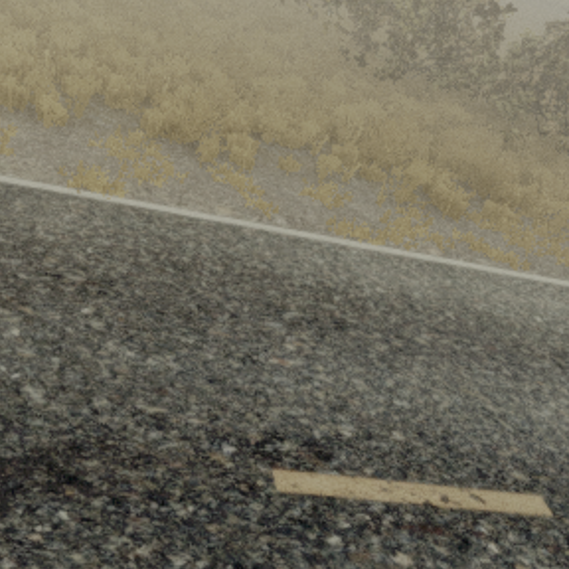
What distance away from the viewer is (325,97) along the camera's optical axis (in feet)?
39.9

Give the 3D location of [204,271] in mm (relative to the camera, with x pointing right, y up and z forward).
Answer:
(-817, 134, 6214)

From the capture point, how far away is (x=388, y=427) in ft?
17.6

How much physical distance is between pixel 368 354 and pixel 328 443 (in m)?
1.35

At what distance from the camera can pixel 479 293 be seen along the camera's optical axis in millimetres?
8092

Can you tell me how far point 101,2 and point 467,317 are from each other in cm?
962

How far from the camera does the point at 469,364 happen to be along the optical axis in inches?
261

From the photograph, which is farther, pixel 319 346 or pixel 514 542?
pixel 319 346

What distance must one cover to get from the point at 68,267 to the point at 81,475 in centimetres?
220

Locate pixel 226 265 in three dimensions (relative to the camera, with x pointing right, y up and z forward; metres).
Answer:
(-0.63, 0.20, 6.46)

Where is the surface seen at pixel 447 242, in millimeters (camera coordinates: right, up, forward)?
(2122, 606, 9371)

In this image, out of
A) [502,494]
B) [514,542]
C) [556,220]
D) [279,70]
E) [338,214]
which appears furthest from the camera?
[279,70]

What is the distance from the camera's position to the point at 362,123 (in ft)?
38.6

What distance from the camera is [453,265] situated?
856 centimetres

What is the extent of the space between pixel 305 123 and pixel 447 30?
545cm

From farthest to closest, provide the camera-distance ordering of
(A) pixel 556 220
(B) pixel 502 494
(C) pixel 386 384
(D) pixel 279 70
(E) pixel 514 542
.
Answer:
1. (D) pixel 279 70
2. (A) pixel 556 220
3. (C) pixel 386 384
4. (B) pixel 502 494
5. (E) pixel 514 542

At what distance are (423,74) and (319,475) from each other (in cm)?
1359

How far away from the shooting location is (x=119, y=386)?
4508mm

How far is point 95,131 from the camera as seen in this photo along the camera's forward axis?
8170mm

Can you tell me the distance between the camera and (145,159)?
8074 millimetres

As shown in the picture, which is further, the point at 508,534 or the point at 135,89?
the point at 135,89

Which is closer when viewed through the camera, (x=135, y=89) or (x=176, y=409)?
(x=176, y=409)

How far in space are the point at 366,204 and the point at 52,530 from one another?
7.10 metres
